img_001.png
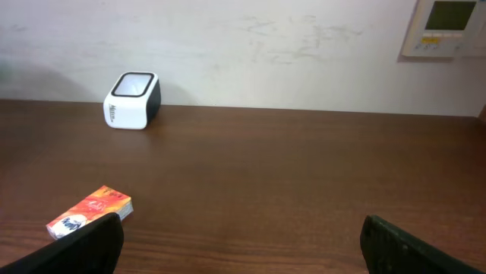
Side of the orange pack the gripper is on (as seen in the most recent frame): right
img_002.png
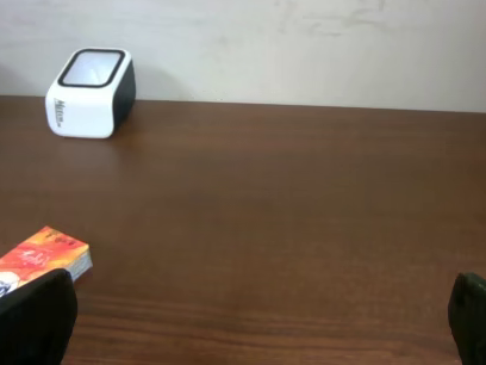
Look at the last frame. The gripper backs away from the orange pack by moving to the right.
